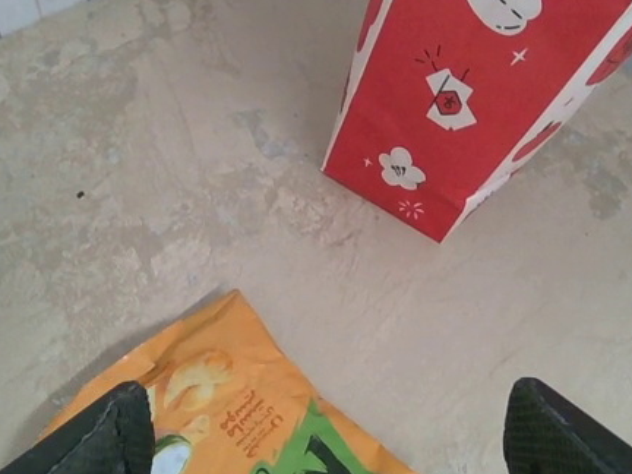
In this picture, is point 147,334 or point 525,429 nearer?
point 525,429

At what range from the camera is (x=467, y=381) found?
1.267ft

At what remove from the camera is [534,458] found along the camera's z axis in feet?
0.28

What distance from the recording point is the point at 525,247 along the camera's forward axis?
455 mm

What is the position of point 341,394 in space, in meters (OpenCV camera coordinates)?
(0.016, 0.099, 0.365)

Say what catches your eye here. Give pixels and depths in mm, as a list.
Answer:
- table (78,157): 417 mm

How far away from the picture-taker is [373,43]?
34.9 cm

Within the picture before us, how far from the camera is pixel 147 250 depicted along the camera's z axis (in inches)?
15.36

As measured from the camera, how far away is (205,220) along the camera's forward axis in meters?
0.41

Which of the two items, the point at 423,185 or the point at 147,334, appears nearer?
the point at 147,334

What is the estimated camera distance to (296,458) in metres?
0.30

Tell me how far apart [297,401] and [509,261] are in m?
0.22

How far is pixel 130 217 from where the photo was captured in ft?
1.31

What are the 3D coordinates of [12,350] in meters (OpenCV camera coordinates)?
(-0.180, 0.067, 0.340)

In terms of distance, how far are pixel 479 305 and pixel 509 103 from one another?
0.16 meters

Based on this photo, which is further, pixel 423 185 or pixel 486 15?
pixel 423 185

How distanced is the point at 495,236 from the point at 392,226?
3.37 inches

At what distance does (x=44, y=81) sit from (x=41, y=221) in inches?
5.23
